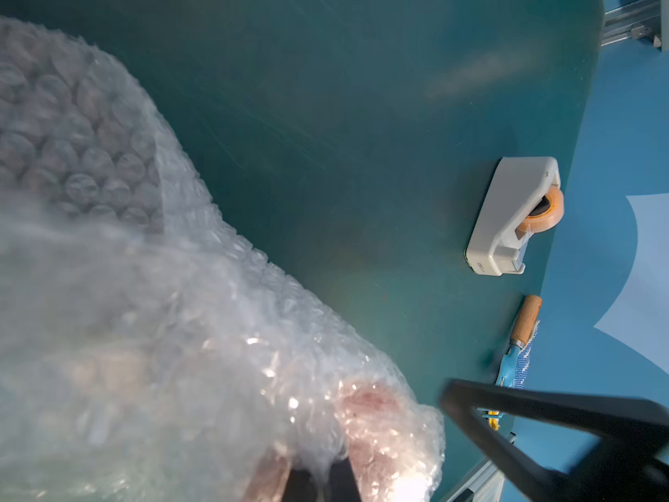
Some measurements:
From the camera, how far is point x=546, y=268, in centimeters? 51.1 centimeters
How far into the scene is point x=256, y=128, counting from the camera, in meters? 0.134 meters
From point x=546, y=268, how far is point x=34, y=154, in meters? 0.633 meters
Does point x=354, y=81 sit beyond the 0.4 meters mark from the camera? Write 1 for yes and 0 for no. 0
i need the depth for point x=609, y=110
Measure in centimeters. 48.0 centimeters
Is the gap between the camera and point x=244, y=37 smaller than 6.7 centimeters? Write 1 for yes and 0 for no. 0
